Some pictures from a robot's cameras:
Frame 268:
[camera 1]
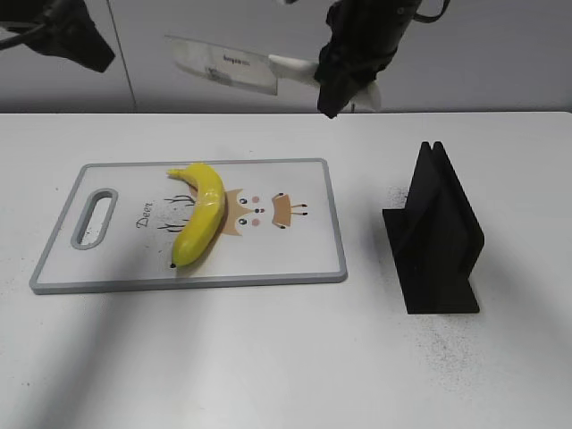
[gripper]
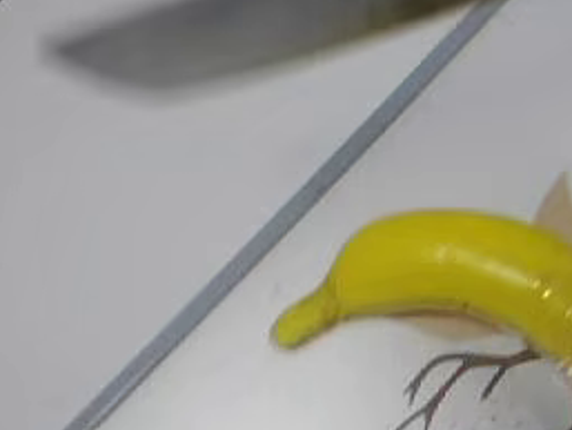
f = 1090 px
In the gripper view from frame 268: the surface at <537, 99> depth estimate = 37.6 cm.
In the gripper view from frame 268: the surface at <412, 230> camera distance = 34.0 cm.
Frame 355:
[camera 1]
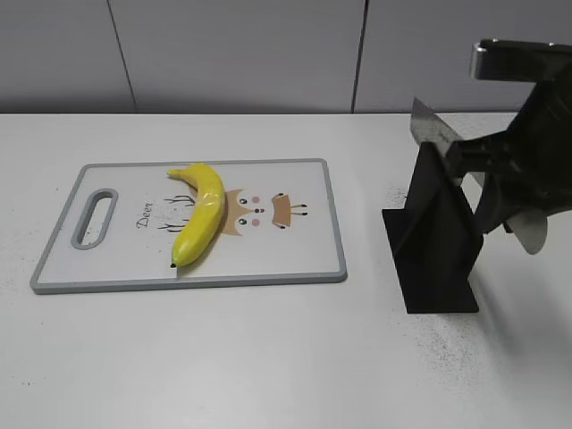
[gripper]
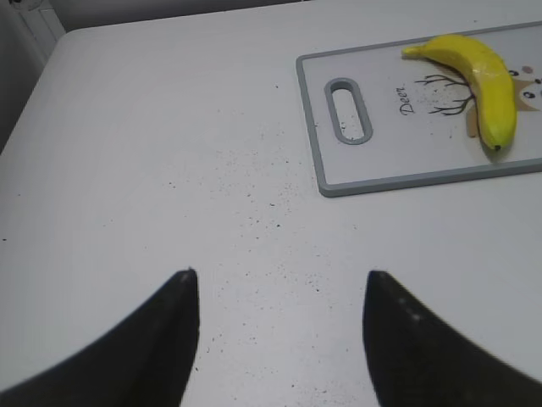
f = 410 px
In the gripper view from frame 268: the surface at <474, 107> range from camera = 38.0 cm.
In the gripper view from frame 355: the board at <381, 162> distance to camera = 41.8 cm.
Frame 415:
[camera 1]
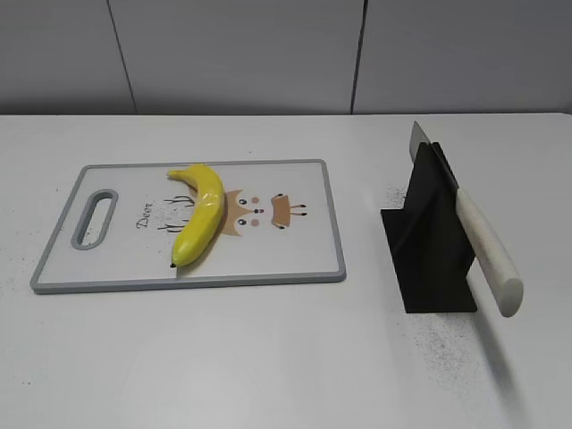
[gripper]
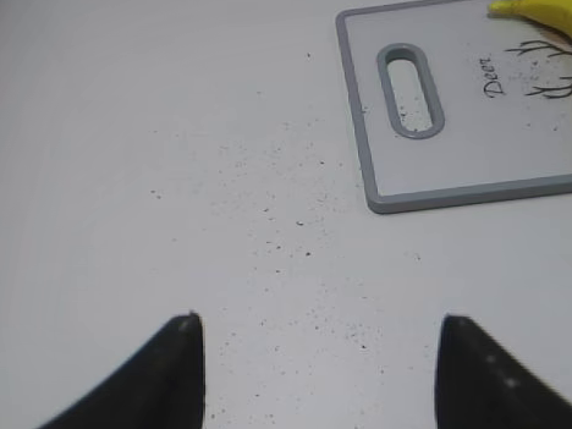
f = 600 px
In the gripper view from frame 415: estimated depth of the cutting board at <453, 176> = 41.0 cm.
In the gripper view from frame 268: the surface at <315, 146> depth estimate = 39.1 cm.
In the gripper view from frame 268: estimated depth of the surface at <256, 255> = 37.7 cm.
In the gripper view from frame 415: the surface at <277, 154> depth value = 45.2 cm.
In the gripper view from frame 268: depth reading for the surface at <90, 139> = 40.9 cm.
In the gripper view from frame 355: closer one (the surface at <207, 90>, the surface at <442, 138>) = The surface at <442, 138>.
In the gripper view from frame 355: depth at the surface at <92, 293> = 37.1 cm.
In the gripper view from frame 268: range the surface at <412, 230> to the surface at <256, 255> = 6.3 cm.
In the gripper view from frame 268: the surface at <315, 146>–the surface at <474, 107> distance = 5.8 cm.
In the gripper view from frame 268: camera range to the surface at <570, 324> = 31.9 cm.
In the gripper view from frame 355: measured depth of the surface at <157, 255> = 38.8 cm.
